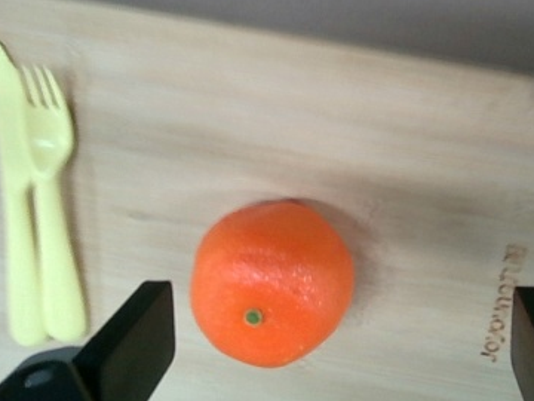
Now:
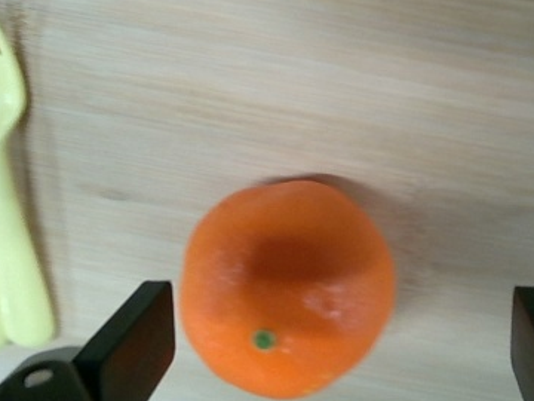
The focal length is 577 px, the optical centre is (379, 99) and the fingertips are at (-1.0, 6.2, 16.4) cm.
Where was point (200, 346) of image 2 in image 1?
[206, 324]
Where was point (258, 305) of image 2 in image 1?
[250, 291]
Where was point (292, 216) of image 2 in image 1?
[276, 227]
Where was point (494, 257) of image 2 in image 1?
[433, 262]
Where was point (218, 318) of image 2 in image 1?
[220, 301]
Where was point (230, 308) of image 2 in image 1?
[229, 293]
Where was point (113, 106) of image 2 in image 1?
[141, 146]
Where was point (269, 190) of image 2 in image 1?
[258, 209]
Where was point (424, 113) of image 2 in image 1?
[376, 150]
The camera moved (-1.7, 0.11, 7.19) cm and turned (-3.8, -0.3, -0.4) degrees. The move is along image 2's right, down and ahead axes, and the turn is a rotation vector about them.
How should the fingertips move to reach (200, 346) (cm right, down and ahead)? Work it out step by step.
Same point in image 1: (206, 324)
Lens distortion: small
Corrected for the turn = (206, 324) rotated by (3.8, 0.3, 0.4) degrees = (212, 279)
Disparity in y = 279 - 346 = -67 px
Pixels from centre = 279 - 99 = 180 px
Depth = (focal length * move down - pixels from centre * move ahead) / disparity = (577 * 0.11 - 180 * 7.19) / (-67) = (63.47 - 1294.2) / (-67) = -1230.73 / (-67) = 18.4 cm
Right of the camera = (x - centre x) * depth / focal length = (200 - 379) * 18.4 / 577 = -5.7 cm
Down from the camera = (y - centre y) * depth / focal length = (346 - 99) * 18.4 / 577 = 7.9 cm
Offset = (right, down, depth) - fingertips = (-5.7, 7.9, 18.4) - (-1.0, 6.2, 16.4) = (-4.7, 1.7, 2.0) cm
Is that point where the fingertips would close? no
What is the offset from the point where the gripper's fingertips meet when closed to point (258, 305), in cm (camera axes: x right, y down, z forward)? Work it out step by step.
Same point in image 1: (250, 291)
Lens distortion: small
Corrected for the turn = (250, 291) rotated by (3.8, 0.3, 0.4) degrees = (254, 248)
Disparity in y = 248 - 305 = -57 px
Pixels from centre = 248 - 99 = 149 px
Depth = (focal length * move down - pixels from centre * move ahead) / disparity = (577 * 0.11 - 149 * 7.19) / (-57) = (63.47 - 1071.31) / (-57) = -1007.84 / (-57) = 17.7 cm
Right of the camera = (x - centre x) * depth / focal length = (258 - 379) * 17.7 / 577 = -3.7 cm
Down from the camera = (y - centre y) * depth / focal length = (305 - 99) * 17.7 / 577 = 6.3 cm
Offset = (right, down, depth) - fingertips = (-3.7, 6.3, 17.7) - (-1.0, 6.2, 16.4) = (-2.7, 0.1, 1.3) cm
Is that point where the fingertips would close? maybe
